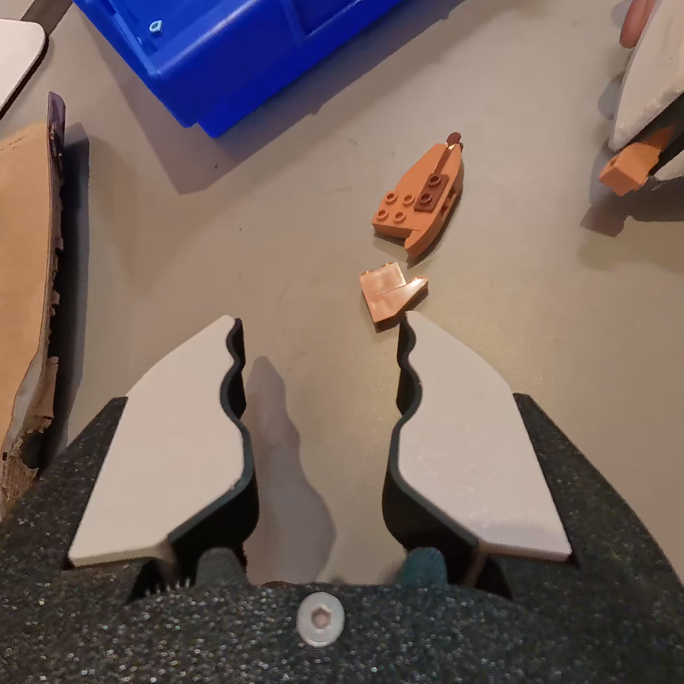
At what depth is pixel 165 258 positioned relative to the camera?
194 millimetres

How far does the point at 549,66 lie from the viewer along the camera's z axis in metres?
0.175

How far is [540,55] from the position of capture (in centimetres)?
17.8

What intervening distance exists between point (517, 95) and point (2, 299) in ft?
0.886

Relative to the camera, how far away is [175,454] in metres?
0.075

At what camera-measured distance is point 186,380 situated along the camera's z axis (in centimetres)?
9.4

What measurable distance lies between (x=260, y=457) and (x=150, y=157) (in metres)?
0.178

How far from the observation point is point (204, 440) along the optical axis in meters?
0.079

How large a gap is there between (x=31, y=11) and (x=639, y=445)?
18.53 inches

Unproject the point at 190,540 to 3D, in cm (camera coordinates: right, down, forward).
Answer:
(-2.5, 3.2, 6.3)

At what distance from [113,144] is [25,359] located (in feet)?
0.433

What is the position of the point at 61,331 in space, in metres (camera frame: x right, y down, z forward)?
(-0.143, -0.005, 0.195)

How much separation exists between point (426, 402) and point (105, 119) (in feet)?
0.877

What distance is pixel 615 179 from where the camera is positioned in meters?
0.130

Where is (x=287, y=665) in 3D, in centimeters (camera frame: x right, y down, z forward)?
(-0.6, 3.7, 4.5)

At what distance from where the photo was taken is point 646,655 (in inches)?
2.00

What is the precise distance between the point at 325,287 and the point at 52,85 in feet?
0.849

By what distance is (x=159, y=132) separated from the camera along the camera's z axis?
0.731ft
